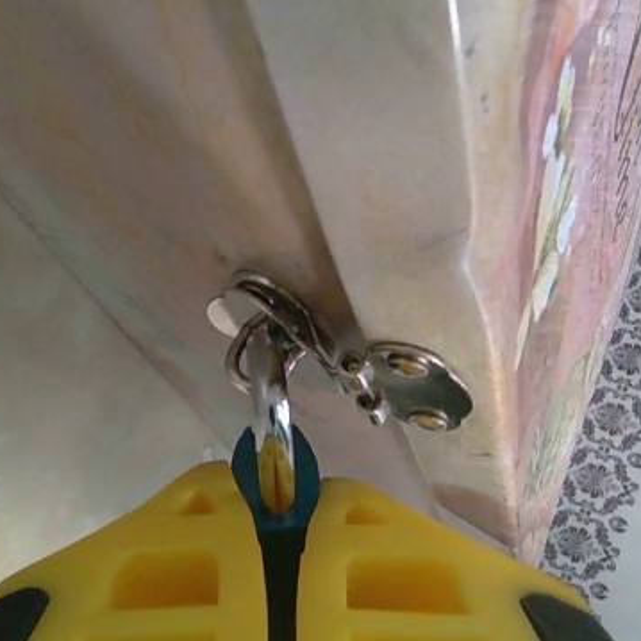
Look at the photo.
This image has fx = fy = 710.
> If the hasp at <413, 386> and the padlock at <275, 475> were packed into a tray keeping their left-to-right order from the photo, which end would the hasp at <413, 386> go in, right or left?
right
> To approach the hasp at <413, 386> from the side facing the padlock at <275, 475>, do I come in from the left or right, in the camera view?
left
